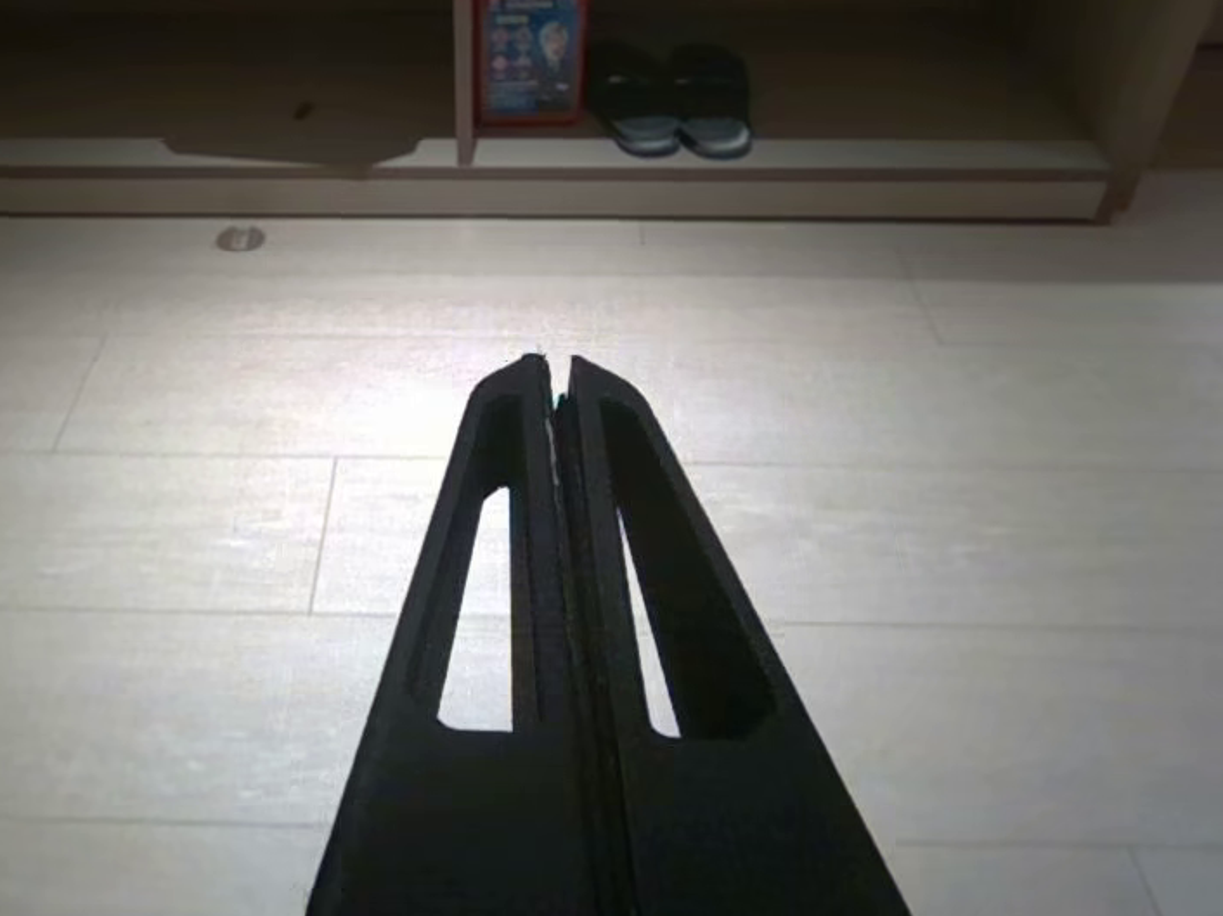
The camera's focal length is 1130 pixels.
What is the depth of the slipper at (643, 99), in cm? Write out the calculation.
Actual size ≈ 11.0 cm
Endpoints: (588, 99), (674, 99)
Size in the image = 674 − 588 = 86 px
Depth = focal length × actual size ÷ size in the image = 1130 × 11.0 ÷ 86 = 144.5 cm
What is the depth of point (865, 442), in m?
1.111
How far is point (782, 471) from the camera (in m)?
1.083
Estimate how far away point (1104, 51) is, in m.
1.377
